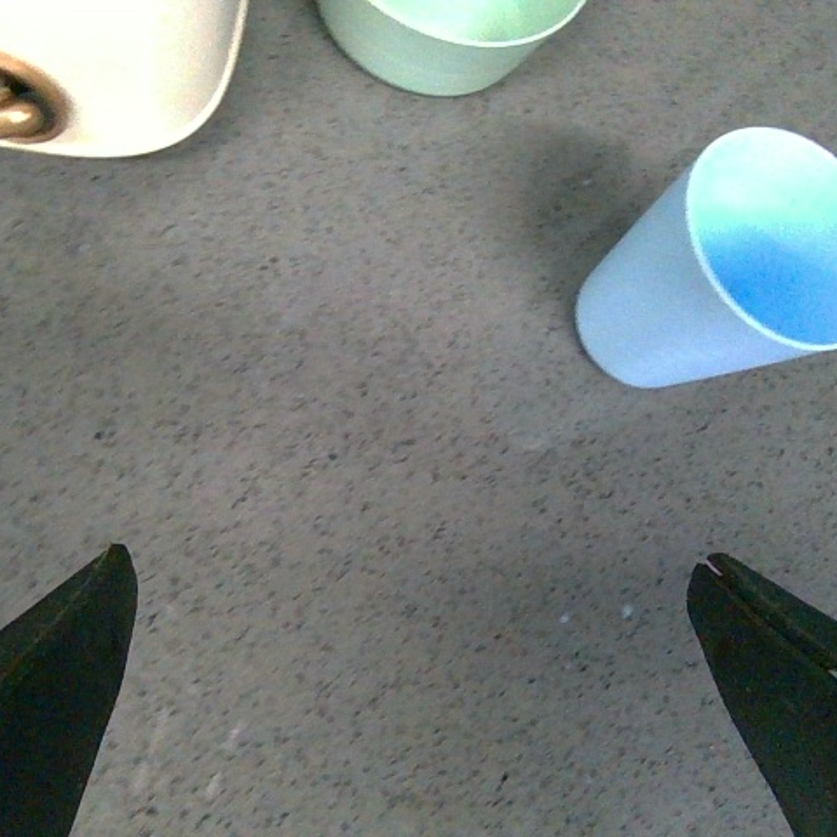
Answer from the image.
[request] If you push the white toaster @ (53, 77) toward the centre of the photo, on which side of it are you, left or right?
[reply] left
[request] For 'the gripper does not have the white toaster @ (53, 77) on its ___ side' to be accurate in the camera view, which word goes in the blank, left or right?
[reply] right
